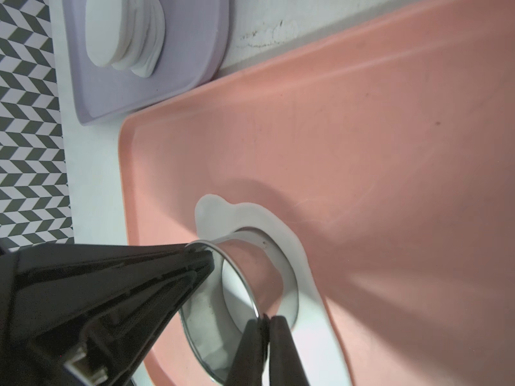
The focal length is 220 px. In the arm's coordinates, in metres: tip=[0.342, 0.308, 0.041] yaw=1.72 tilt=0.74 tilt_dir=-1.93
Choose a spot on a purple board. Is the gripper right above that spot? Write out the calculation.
Purple board: pixel (188, 50)
Going straight down, the gripper lands at: (284, 301)
Error right in the image ≈ -0.080 m
Error up in the image ≈ 0.137 m
Image right, in the arm's axes = (cos(yaw), sin(yaw)) = (cos(1.72), sin(1.72)) = (-0.149, 0.989)
Image up, in the arm's axes = (-sin(yaw), cos(yaw)) = (-0.989, -0.149)
Move = error right × image right + error up × image up = -0.080 × (-0.149, 0.989) + 0.137 × (-0.989, -0.149) = (-0.124, -0.100) m
New position = tip + move = (0.342, 0.308) + (-0.124, -0.100) = (0.218, 0.208) m
Length of the move = √((-0.124)² + (-0.100)²) = 0.159 m
Lined up (within 0.02 m)? 0.159 ≥ 0.02, so no
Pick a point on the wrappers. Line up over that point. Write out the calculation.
Wrappers: pixel (128, 37)
Going straight down, the gripper lands at: (284, 301)
Error right in the image ≈ -0.114 m
Error up in the image ≈ 0.146 m
Image right, in the arm's axes = (cos(yaw), sin(yaw)) = (cos(1.72), sin(1.72)) = (-0.149, 0.989)
Image up, in the arm's axes = (-sin(yaw), cos(yaw)) = (-0.989, -0.149)
Move = error right × image right + error up × image up = -0.114 × (-0.149, 0.989) + 0.146 × (-0.989, -0.149) = (-0.127, -0.135) m
New position = tip + move = (0.342, 0.308) + (-0.127, -0.135) = (0.215, 0.173) m
Length of the move = √((-0.127)² + (-0.135)²) = 0.185 m
Lined up already (within 0.02 m)? 0.185 ≥ 0.02, so no
